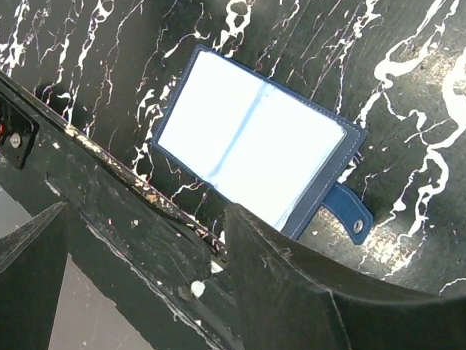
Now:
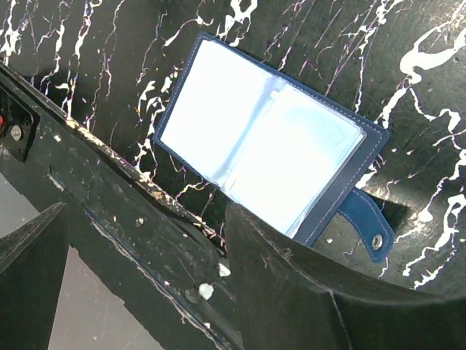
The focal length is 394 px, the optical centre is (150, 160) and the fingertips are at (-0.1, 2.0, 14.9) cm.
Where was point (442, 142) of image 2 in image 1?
[412, 139]
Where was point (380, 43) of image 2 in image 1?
[357, 54]
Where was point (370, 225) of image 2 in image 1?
[351, 214]
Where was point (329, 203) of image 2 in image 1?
[314, 197]
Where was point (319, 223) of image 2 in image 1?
[305, 216]
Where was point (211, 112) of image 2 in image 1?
[206, 116]
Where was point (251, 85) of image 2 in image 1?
[244, 91]
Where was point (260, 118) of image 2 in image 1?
[251, 121]
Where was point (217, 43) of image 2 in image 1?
[213, 54]
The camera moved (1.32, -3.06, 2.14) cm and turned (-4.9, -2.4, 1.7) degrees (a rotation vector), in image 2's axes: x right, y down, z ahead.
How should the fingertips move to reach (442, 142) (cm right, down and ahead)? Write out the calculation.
Match in image 1: (412, 139)
Lens distortion: small
With the camera's turn undone = (412, 139) rotated by (4.9, 2.4, -1.7) degrees = (438, 95)
Disparity in y = 95 - 142 = -47 px
Pixels from centre = 95 - 160 = -65 px
Depth = (focal length × move down - pixels from centre × move ahead) / disparity = (394 × (-3.06) - (-65) × 2.14) / (-47) = (-1205.64 - (-139.1)) / (-47) = -1066.54 / (-47) = 22.7 cm
Right of the camera ≈ 17.1 cm
Down from the camera ≈ -1.0 cm
From the fingertips = (right, down, depth) - fingertips = (17.1, -1.0, 22.7) - (-0.1, 2.0, 14.9) = (17.2, -3.0, 7.8) cm
Between the fingers? no
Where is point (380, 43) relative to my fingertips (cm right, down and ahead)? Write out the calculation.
Match in image 1: (357, 54)
Lens distortion: small
With the camera's turn undone = (357, 54) rotated by (4.9, 2.4, -1.7) degrees = (381, 7)
Disparity in y = 7 - 43 = -36 px
Pixels from centre = 7 - 160 = -153 px
Depth = (focal length × move down - pixels from centre × move ahead) / disparity = (394 × (-3.06) - (-153) × 2.14) / (-36) = (-1205.64 - (-327.42)) / (-36) = -878.22 / (-36) = 24.4 cm
Right of the camera ≈ 14.4 cm
Down from the camera ≈ -7.4 cm
From the fingertips = (right, down, depth) - fingertips = (14.4, -7.4, 24.4) - (-0.1, 2.0, 14.9) = (14.5, -9.4, 9.5) cm
Between the fingers? no
